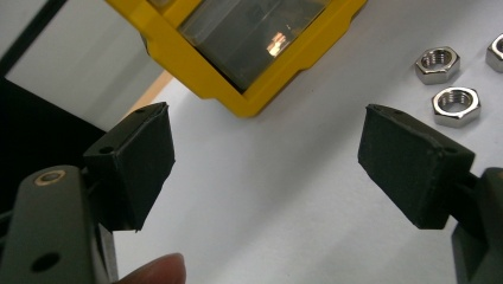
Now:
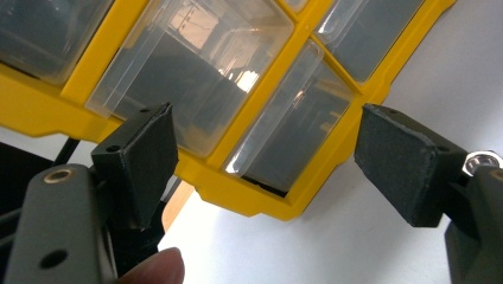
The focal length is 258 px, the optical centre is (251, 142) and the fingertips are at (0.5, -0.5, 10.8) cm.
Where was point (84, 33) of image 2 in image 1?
out of view
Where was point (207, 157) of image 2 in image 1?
[163, 8]
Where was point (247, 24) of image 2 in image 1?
out of view
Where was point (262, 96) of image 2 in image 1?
out of view
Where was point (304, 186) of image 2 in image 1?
[262, 84]
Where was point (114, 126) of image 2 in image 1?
out of view
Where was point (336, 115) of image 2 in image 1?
[307, 17]
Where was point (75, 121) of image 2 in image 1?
out of view
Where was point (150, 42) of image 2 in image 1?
out of view
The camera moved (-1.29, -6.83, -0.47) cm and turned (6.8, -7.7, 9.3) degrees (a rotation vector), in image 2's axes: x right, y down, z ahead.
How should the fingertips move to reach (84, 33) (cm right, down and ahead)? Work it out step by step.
In image 1: out of view, so can't triangulate
Depth by eye ~ 13.3 cm
Right of the camera = (x - centre x) * depth / focal length = (84 - 251) * 13.3 / 258 = -8.6 cm
Down from the camera = (y - centre y) * depth / focal length = (33 - 142) * 13.3 / 258 = -5.6 cm
From the fingertips = (right, down, depth) - fingertips = (-8.6, -5.6, 13.3) - (0.5, -0.5, 10.8) = (-9.1, -5.1, 2.5) cm
Between the fingers? no
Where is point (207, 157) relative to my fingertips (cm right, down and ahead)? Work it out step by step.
In image 1: (163, 8)
Lens distortion: small
Without the rotation = (163, 8) rotated by (-6.8, 7.7, -9.3) degrees = (187, 61)
Shift in y = 61 - 157 = -96 px
Pixels from centre = 61 - 142 = -81 px
Depth = (focal length * move down - pixels from centre * move ahead) / shift = (258 * (-6.83) - (-81) * (-0.47)) / (-96) = (-1762.14 - 38.07) / (-96) = -1800.21 / (-96) = 18.8 cm
Right of the camera = (x - centre x) * depth / focal length = (207 - 251) * 18.8 / 258 = -3.2 cm
Down from the camera = (y - centre y) * depth / focal length = (157 - 142) * 18.8 / 258 = 1.1 cm
From the fingertips = (right, down, depth) - fingertips = (-3.2, 1.1, 18.8) - (0.5, -0.5, 10.8) = (-3.7, 1.6, 8.0) cm
Between the fingers? no
